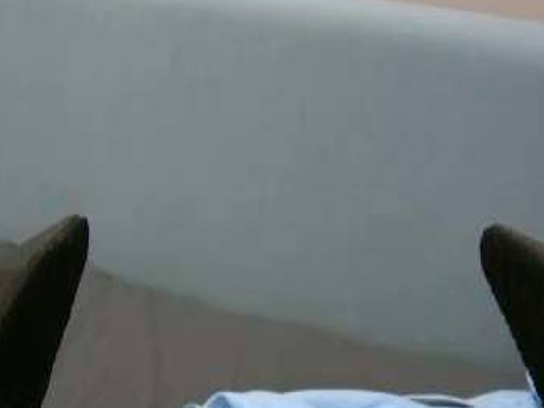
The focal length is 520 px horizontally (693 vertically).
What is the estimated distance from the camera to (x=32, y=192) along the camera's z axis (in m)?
0.837

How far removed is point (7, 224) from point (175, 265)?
0.981 ft

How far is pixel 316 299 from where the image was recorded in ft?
2.648

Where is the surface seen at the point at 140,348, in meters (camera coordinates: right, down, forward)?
(-0.158, 0.130, 0.609)

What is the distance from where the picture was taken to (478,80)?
736mm

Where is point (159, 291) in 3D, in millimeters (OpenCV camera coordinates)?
(-167, 97, 757)

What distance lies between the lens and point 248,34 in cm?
76.1

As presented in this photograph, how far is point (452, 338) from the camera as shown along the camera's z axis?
791 millimetres

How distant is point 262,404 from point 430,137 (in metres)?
0.452

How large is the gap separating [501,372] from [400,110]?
31.9cm

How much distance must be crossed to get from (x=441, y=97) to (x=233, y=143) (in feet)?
0.985

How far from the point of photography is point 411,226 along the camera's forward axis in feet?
2.537

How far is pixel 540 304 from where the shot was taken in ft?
0.367

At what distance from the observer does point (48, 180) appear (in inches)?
32.69

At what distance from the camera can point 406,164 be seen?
76.2 centimetres

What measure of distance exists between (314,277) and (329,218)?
7.3cm

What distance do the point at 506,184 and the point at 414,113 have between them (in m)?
0.149

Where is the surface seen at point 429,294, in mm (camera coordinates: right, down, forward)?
(235, 102, 785)
